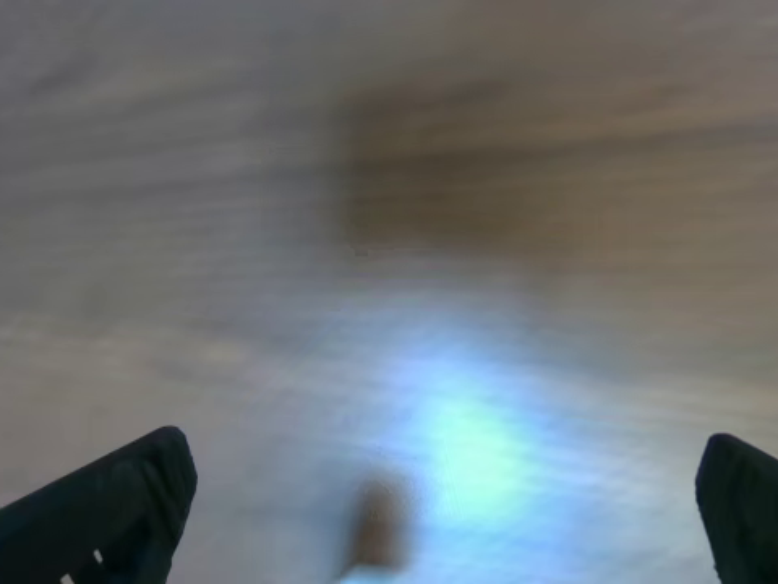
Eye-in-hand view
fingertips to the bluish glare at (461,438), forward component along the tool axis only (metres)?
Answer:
~0.104 metres
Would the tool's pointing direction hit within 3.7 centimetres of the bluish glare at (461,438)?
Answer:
no
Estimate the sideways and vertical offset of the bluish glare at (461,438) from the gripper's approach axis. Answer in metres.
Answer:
right 0.006 metres, down 0.092 metres
